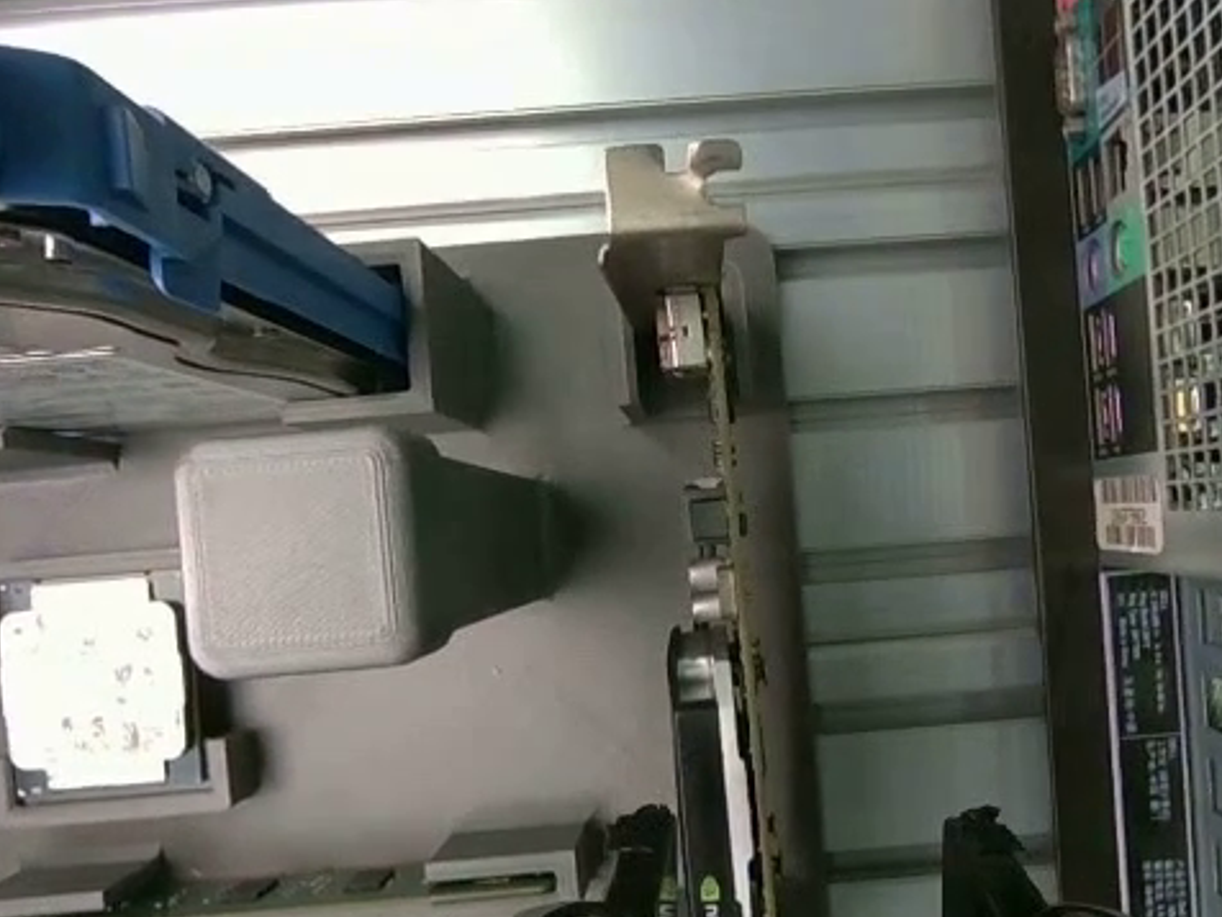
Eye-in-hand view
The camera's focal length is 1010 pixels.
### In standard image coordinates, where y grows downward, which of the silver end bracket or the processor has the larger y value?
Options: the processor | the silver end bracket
the processor

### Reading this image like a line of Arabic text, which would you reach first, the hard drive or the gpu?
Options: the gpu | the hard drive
the gpu

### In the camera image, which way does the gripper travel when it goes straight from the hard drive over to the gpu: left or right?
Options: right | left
right

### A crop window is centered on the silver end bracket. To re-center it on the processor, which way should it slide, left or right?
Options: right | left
left

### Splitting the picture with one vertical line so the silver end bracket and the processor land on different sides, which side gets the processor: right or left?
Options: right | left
left

